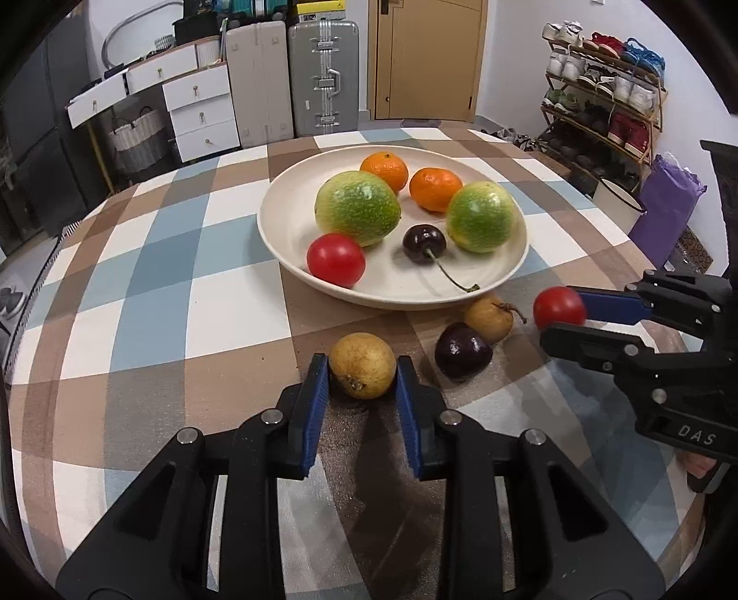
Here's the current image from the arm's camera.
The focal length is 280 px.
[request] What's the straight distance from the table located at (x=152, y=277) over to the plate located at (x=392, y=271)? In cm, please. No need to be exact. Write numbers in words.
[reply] Eighteen centimetres.
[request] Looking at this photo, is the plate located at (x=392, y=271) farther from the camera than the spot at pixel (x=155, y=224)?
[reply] No.
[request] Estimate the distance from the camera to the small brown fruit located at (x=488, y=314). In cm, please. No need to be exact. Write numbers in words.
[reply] Thirteen centimetres.
